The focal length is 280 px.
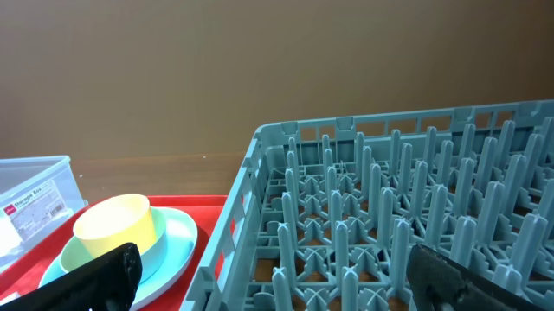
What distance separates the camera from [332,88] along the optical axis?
0.57 metres

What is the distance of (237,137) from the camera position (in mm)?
646

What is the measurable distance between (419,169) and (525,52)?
0.40 metres

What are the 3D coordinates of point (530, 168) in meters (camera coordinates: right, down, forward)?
(0.345, 0.019, 0.375)

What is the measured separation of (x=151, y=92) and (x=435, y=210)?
0.59 m

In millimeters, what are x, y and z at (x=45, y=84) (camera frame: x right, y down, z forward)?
(-543, -167, 659)

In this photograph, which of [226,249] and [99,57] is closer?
[226,249]

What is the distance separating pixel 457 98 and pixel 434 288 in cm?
58.3

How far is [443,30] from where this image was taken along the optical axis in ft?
1.65

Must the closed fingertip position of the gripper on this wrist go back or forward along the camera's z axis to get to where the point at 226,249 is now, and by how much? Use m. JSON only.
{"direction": "forward", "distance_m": 0.157}

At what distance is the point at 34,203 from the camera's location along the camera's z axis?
0.41 metres

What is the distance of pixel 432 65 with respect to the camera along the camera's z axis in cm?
52.8

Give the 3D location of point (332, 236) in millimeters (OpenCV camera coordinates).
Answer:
(68, 95, 326)

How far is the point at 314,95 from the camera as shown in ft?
1.91

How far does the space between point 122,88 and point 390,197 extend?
614 millimetres

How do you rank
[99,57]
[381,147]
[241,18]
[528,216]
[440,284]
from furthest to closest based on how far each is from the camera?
1. [99,57]
2. [241,18]
3. [381,147]
4. [528,216]
5. [440,284]

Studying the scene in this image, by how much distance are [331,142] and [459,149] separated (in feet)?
0.65

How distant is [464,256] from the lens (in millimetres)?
248

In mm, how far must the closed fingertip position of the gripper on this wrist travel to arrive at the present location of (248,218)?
229

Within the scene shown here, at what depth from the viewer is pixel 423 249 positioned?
0.09 meters

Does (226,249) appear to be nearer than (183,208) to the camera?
Yes

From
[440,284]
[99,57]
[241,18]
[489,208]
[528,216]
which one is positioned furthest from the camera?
[99,57]

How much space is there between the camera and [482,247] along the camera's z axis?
29.8 centimetres

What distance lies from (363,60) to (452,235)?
1.175 feet

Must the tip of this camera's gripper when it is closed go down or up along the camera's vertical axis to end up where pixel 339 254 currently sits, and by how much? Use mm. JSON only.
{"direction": "down", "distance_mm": 58}

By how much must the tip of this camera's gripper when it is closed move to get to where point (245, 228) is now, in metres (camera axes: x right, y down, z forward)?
(-0.031, 0.046, 0.211)
